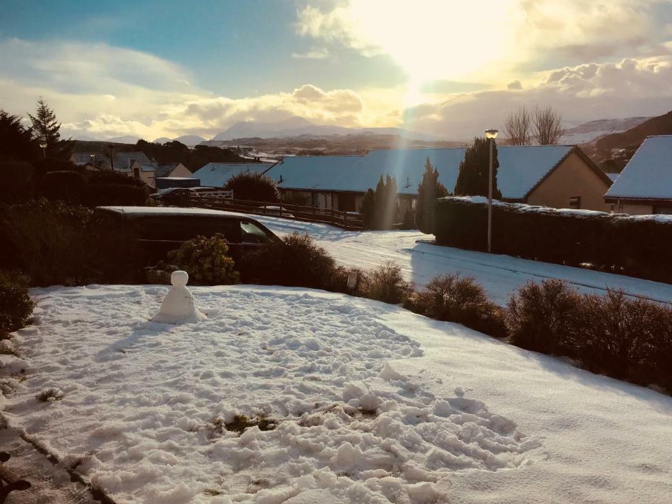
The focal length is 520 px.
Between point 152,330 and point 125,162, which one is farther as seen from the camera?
point 125,162

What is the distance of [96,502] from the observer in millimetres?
3745

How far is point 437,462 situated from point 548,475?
866mm

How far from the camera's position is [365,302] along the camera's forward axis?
9887mm

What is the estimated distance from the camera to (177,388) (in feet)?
18.2

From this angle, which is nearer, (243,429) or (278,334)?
(243,429)

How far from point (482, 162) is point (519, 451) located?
22.3 m

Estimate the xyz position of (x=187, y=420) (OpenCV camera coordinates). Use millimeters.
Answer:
(-1385, 1576, 4883)

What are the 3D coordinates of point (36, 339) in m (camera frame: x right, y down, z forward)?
(-3.88, 1.13, 6.86)

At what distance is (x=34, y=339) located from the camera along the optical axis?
6.84 metres

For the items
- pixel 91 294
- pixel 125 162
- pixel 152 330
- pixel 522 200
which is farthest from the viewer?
pixel 125 162

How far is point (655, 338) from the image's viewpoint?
275 inches

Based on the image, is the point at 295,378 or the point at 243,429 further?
the point at 295,378

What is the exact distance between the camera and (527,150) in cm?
3288

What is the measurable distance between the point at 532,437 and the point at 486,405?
0.68m

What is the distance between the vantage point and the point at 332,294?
409 inches

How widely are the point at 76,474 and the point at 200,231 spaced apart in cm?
853

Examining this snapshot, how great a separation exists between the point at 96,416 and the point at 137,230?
684 centimetres

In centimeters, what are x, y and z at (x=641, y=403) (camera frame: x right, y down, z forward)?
(352, 174, 584)

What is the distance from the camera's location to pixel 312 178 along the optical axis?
44.6 metres

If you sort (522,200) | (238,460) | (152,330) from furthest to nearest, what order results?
(522,200) > (152,330) > (238,460)

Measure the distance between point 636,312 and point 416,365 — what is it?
11.4 ft

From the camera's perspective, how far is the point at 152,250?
11639 millimetres
